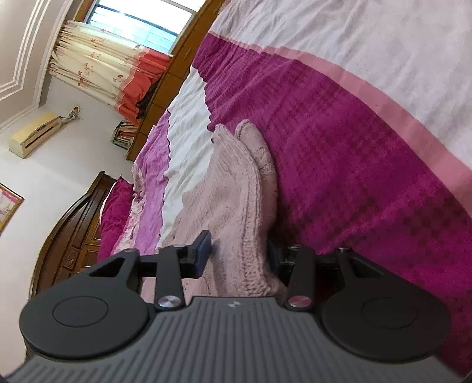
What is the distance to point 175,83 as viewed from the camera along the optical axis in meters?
2.15

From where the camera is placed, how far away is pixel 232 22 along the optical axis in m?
0.67

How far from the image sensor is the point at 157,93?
2.19 metres

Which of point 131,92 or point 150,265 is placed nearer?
point 150,265

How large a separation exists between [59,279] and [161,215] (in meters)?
1.26

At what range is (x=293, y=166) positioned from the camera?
0.16 m

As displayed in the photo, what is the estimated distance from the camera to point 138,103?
227.0 centimetres

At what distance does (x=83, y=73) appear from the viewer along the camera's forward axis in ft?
6.67

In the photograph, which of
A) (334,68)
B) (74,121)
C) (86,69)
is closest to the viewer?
(334,68)

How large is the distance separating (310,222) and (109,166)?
2.70 meters

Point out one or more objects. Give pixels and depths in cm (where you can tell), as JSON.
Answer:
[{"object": "bright window", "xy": [141, 21]}, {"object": "red hem", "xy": [135, 87], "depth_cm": 223.6}, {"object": "sweater", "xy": [236, 206]}, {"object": "dark wooden headboard", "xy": [73, 230], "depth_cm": 141.1}]

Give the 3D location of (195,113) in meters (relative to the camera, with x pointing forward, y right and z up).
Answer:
(0.614, -0.118, 0.201)

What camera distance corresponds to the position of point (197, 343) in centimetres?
4.0

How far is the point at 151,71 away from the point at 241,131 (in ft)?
8.27

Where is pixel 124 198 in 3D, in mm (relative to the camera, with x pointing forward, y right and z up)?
(1375, -764, -117)

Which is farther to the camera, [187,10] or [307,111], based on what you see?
[187,10]

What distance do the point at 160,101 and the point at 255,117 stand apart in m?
2.32

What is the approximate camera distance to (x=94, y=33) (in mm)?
1844
